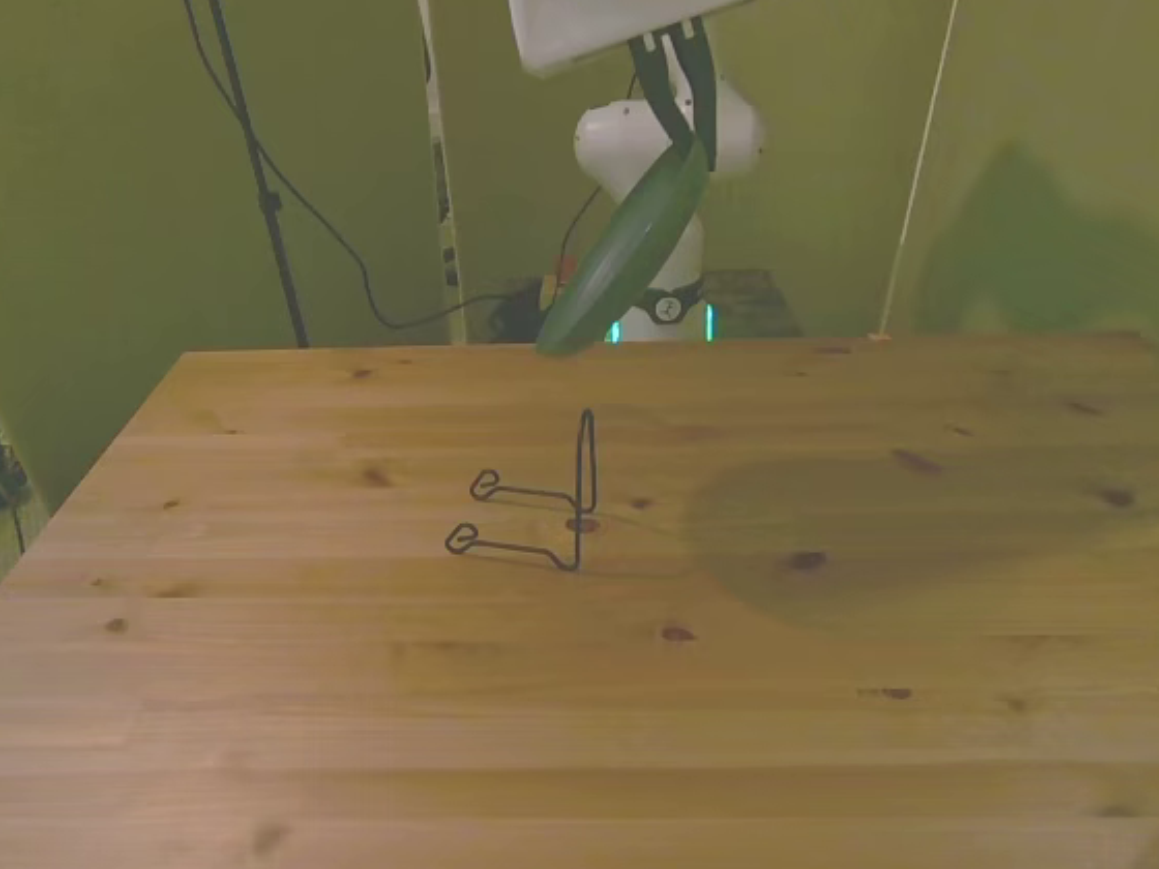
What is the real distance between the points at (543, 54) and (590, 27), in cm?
3.6
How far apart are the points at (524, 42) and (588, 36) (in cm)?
4.3
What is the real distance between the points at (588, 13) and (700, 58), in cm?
8.2
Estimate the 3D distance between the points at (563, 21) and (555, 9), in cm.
1.0
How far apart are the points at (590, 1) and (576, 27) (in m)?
0.019
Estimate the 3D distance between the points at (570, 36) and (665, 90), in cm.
7.4
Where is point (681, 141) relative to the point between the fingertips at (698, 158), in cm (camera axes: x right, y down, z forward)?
-1.4, -0.8, -1.3
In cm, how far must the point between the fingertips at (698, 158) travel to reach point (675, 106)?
4.0
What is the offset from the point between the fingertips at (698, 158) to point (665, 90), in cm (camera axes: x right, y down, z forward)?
-2.6, -4.1, -1.9
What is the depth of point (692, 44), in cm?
55.0
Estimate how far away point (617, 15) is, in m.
0.540
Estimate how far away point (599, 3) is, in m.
0.539
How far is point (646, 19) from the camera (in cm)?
54.2
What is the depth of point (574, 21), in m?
0.541
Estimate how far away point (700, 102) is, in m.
0.557
